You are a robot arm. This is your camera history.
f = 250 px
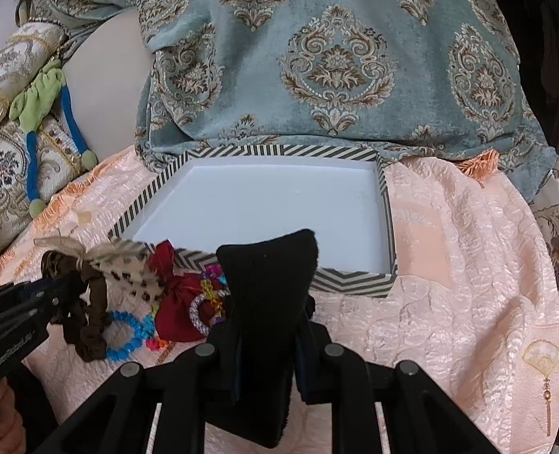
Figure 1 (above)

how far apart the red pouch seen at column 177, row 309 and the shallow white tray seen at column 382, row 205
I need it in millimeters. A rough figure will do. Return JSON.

{"answer_mm": 245}

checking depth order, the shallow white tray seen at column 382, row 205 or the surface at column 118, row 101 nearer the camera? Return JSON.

{"answer": "shallow white tray seen at column 382, row 205"}

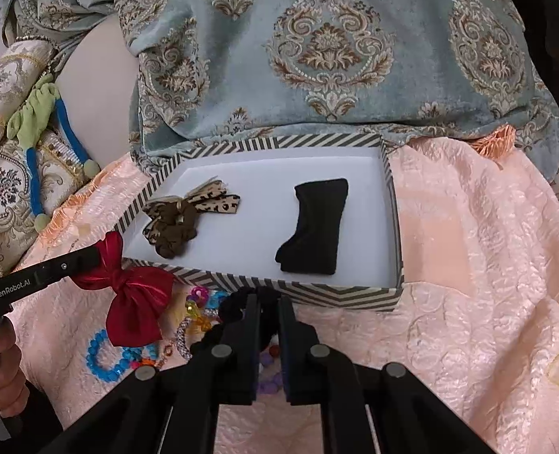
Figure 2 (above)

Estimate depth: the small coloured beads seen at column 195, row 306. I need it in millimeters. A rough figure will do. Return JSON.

{"answer_mm": 184}

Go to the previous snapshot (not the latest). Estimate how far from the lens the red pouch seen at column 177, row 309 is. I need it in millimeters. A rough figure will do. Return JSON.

{"answer_mm": 187}

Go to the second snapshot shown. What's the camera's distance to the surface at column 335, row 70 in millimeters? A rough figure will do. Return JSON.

{"answer_mm": 336}

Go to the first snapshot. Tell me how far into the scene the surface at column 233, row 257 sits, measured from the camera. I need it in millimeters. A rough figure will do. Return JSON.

{"answer_mm": 110}

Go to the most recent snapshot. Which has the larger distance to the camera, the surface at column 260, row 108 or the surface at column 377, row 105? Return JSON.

{"answer": "surface at column 260, row 108"}

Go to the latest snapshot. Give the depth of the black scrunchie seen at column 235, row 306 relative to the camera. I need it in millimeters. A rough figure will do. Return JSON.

{"answer_mm": 143}

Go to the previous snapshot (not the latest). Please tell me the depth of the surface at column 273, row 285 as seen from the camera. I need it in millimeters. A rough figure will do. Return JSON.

{"answer_mm": 97}

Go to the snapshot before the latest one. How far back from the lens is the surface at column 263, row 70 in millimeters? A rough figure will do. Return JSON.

{"answer_mm": 406}

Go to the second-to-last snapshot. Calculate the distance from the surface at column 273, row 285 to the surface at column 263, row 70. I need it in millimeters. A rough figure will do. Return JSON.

{"answer_mm": 450}

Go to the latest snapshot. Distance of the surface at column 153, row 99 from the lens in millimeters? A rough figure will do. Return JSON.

{"answer_mm": 412}

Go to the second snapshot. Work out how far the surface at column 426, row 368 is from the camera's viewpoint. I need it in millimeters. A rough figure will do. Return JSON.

{"answer_mm": 127}

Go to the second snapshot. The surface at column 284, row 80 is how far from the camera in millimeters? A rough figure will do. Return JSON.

{"answer_mm": 363}

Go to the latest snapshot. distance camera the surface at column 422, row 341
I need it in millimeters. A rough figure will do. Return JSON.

{"answer_mm": 142}

